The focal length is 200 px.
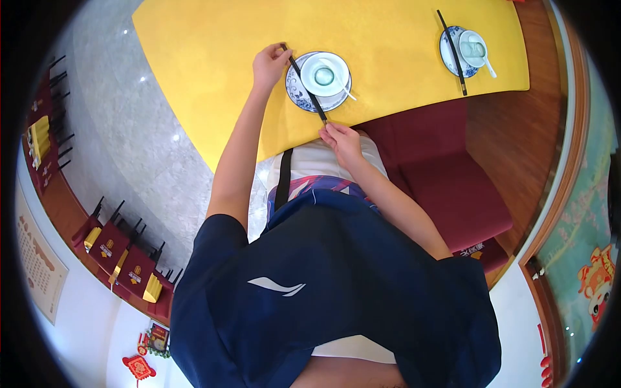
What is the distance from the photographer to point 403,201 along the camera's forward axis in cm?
39.2

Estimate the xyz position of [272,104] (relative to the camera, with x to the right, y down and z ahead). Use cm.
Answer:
(-13.1, -25.6, 48.3)

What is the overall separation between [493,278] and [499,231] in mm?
842

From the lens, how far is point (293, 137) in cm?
55.0

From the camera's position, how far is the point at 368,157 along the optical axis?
64.1 cm

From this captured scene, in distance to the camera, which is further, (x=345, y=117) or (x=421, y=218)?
(x=345, y=117)

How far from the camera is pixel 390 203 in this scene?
15.80 inches

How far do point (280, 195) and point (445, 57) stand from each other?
600 mm

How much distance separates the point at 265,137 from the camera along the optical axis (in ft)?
1.78

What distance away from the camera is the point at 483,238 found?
0.56 m

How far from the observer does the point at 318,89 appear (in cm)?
42.3

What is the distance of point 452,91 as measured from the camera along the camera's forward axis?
1.412 feet

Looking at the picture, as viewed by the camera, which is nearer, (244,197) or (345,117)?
(244,197)

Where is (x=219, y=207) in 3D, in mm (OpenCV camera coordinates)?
(-174, 16, 311)

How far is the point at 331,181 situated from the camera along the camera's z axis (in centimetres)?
48.6

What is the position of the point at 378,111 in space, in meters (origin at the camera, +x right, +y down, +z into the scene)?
(0.159, -0.243, 0.498)

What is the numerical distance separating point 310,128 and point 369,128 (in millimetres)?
380

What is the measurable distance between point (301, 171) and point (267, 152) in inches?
5.59

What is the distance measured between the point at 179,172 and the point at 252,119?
1.57 metres

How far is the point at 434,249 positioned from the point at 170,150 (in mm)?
1863
